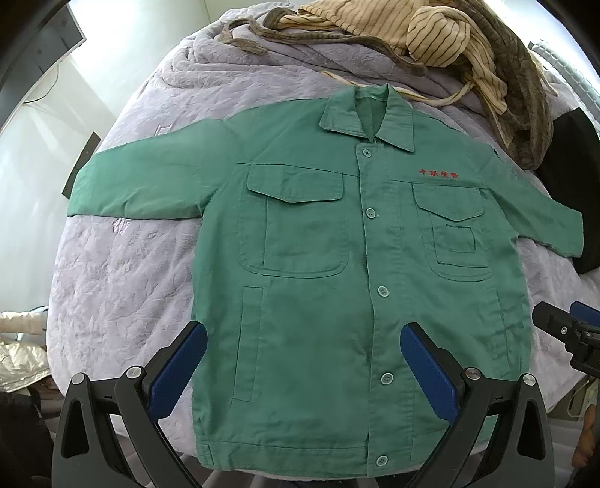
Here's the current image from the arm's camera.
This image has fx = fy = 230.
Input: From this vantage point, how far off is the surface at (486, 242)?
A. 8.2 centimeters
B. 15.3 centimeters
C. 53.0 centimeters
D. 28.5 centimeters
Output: D. 28.5 centimeters
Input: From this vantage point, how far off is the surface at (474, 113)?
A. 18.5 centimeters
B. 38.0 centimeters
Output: B. 38.0 centimeters
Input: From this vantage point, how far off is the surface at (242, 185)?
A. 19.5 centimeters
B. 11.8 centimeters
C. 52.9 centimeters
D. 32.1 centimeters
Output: D. 32.1 centimeters
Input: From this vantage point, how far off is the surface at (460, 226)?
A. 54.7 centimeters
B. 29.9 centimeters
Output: B. 29.9 centimeters
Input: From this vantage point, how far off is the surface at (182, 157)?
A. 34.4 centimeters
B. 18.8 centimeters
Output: A. 34.4 centimeters
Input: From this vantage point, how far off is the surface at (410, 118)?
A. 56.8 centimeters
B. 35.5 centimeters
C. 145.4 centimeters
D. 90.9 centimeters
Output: B. 35.5 centimeters
